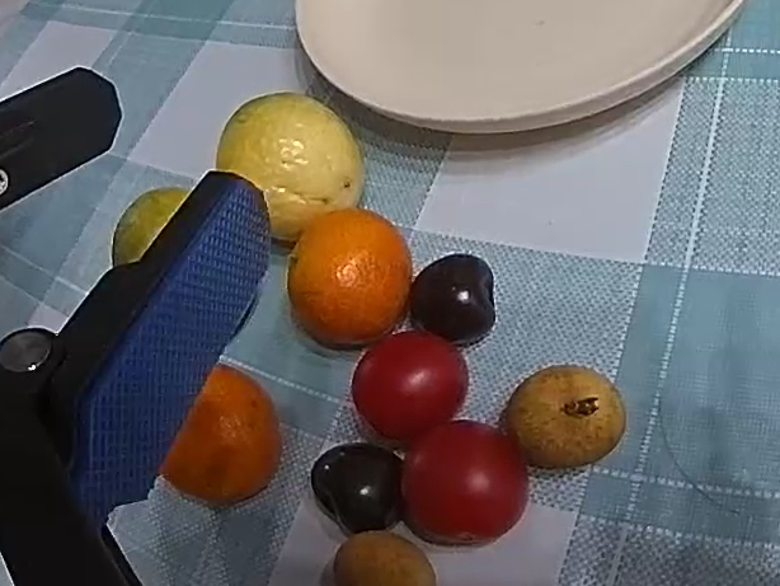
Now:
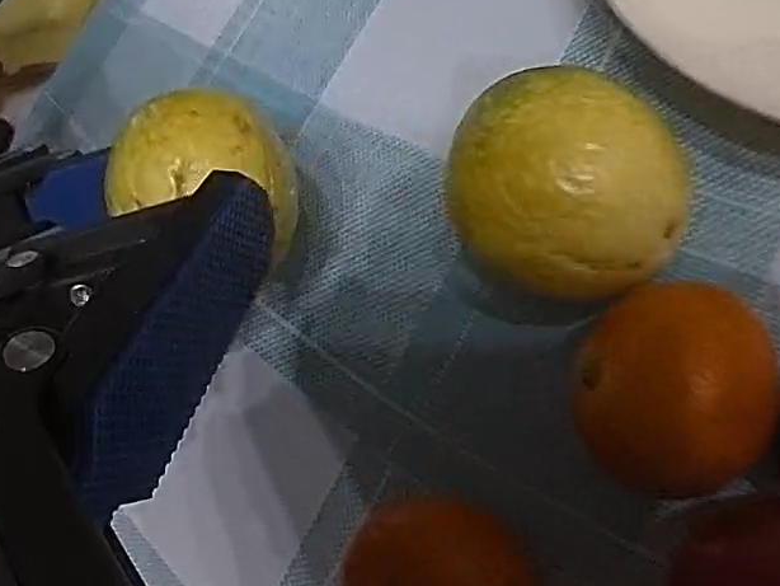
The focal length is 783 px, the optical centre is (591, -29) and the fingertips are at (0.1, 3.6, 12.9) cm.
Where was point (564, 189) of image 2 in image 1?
[282, 148]
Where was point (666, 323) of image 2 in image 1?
[339, 230]
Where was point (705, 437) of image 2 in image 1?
[365, 298]
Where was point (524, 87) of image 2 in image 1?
[261, 101]
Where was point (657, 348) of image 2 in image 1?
[333, 246]
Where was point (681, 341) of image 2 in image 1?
[348, 239]
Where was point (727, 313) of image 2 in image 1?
[376, 222]
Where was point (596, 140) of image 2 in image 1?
[302, 122]
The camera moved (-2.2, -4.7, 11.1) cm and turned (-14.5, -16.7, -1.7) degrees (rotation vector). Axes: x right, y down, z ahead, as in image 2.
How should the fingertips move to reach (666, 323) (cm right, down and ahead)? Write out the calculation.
Same point in image 1: (339, 230)
Lens distortion: large, but it mostly cancels out here
With the camera's turn undone = (339, 230) rotated by (14.5, 16.7, 1.7) degrees = (578, 11)
Disparity in y = 11 - 323 = -312 px
Pixels from centre = 11 - (-29) = 40 px
Depth = (focal length · move down - pixels from centre · move ahead) / disparity = (783 · (-4.7) - 40 · 11.1) / (-312) = (-3680.1 - 444) / (-312) = -4124.1 / (-312) = 13.2 cm
Right of the camera ≈ 1.4 cm
Down from the camera ≈ 6.4 cm
From the fingertips = (right, down, depth) - fingertips = (1.4, 6.4, 13.2) - (0.1, 3.6, 12.9) = (1.3, 2.8, 0.3) cm
Between the fingers? no
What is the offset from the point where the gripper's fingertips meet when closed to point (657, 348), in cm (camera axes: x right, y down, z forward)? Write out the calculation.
Same point in image 1: (333, 246)
Lens distortion: large, but it mostly cancels out here
With the camera's turn undone = (333, 246) rotated by (14.5, 16.7, 1.7) degrees = (573, 25)
Disparity in y = 25 - 348 = -323 px
Pixels from centre = 25 - (-29) = 54 px
Depth = (focal length · move down - pixels from centre · move ahead) / disparity = (783 · (-4.7) - 54 · 11.1) / (-323) = (-3680.1 - 599.4) / (-323) = -4279.5 / (-323) = 13.2 cm
Right of the camera ≈ 1.2 cm
Down from the camera ≈ 6.9 cm
From the fingertips = (right, down, depth) - fingertips = (1.2, 6.9, 13.2) - (0.1, 3.6, 12.9) = (1.1, 3.3, 0.3) cm
Between the fingers? no
